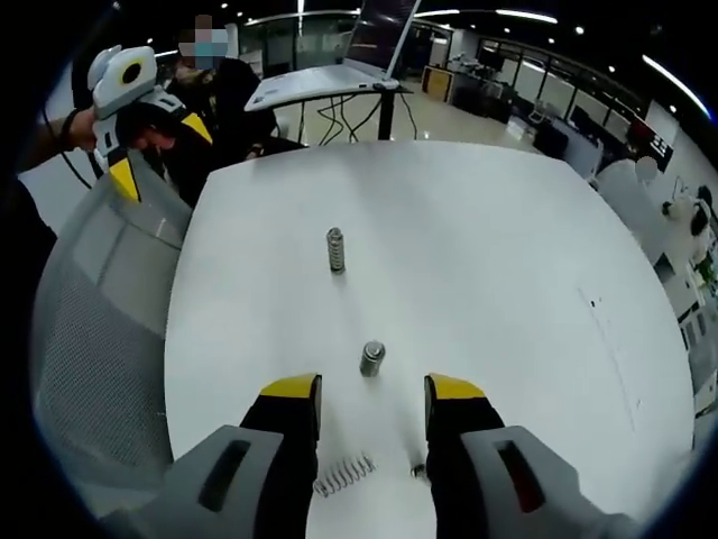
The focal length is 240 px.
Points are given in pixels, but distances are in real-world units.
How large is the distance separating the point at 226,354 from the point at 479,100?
5.184m

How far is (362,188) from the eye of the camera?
0.357m

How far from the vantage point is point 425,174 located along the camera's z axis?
397mm

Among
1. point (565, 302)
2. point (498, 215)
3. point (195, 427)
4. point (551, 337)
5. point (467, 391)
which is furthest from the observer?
point (498, 215)

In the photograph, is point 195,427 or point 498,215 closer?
point 195,427

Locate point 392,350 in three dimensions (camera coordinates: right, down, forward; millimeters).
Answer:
(23, 71, 212)

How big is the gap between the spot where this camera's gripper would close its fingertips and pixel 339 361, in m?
0.084

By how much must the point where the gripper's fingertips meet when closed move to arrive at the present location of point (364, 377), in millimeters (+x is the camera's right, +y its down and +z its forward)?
(-7, 29, 70)

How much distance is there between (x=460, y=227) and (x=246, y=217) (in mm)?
310

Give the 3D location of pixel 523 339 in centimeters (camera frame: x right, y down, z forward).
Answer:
(17.5, 7.4, 21.9)

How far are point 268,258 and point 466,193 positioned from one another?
1.083 ft

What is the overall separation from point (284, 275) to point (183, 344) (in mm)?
144

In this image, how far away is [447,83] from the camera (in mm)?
3364

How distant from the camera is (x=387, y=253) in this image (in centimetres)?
27.9

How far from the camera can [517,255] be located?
0.294m

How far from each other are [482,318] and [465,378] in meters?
0.072

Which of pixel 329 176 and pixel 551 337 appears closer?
pixel 551 337

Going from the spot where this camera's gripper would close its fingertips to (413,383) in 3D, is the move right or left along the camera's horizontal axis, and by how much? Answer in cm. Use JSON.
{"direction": "right", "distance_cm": 3.7}

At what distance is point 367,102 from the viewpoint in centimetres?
289.8

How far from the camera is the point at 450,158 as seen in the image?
0.451 metres

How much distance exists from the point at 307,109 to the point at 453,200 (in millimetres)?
3076

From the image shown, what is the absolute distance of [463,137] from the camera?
2504mm

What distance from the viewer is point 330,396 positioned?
0.602ft

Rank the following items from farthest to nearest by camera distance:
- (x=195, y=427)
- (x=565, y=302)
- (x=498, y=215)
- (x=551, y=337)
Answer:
(x=498, y=215), (x=565, y=302), (x=551, y=337), (x=195, y=427)

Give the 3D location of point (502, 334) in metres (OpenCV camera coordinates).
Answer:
(0.146, 0.065, 0.223)

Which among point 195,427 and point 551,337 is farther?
point 551,337

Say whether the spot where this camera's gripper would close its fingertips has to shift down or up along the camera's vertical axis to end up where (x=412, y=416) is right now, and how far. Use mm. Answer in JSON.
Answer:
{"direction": "down", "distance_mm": 60}
